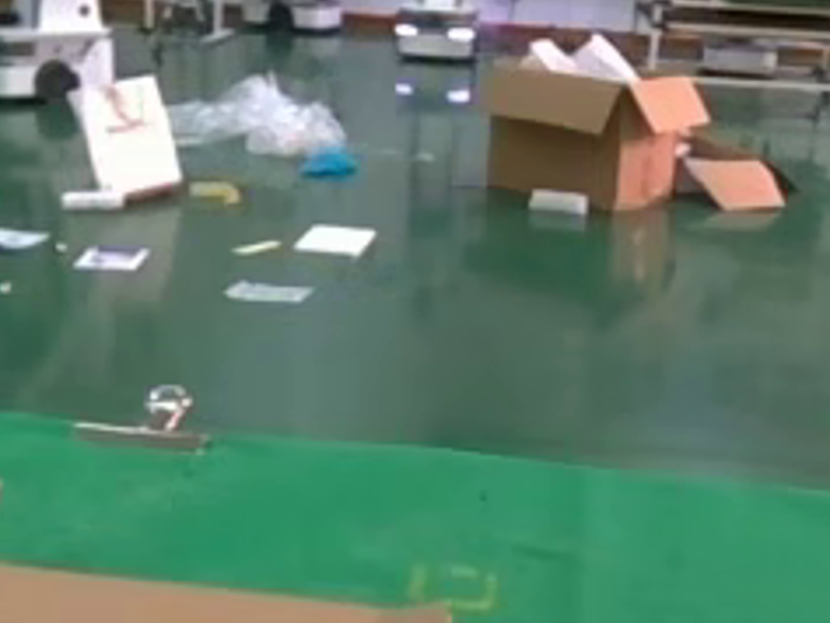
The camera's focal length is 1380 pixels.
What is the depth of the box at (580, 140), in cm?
425.2
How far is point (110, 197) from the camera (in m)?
3.846
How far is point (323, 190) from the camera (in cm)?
415.8
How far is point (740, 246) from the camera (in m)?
3.930
